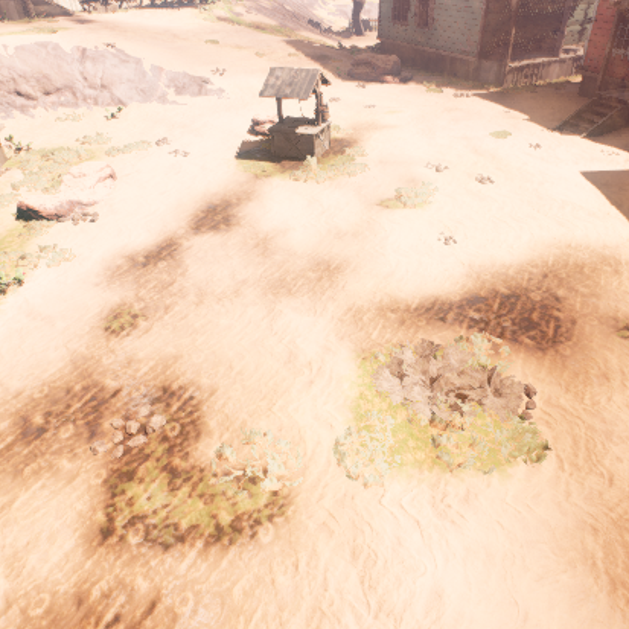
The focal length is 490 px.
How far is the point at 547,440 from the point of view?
5894 mm

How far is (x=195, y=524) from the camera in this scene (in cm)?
547

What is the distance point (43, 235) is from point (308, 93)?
7465 mm

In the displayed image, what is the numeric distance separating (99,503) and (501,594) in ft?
14.5

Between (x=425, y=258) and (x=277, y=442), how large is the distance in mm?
5001

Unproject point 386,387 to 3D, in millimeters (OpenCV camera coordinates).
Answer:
(963, 958, 6415)

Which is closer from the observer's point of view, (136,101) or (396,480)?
(396,480)

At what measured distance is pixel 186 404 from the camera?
6906 millimetres

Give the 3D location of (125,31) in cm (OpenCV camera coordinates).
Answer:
(-911, -1380, 2396)

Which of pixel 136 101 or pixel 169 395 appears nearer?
pixel 169 395

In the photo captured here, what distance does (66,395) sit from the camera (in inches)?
283

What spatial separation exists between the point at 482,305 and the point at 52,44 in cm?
2059

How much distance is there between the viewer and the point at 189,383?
7228 millimetres

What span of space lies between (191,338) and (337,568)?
4.37 metres

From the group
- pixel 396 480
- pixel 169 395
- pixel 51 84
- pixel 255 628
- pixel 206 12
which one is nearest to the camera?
pixel 255 628

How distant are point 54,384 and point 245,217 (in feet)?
18.9

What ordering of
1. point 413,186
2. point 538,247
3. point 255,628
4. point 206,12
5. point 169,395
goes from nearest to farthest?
point 255,628, point 169,395, point 538,247, point 413,186, point 206,12

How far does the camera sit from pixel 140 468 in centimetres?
608

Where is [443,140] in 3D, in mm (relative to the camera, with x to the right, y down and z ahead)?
(4106, -5478, 15011)

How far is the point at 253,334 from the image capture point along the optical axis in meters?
8.03

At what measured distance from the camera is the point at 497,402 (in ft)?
19.9

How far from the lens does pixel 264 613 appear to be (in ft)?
15.4
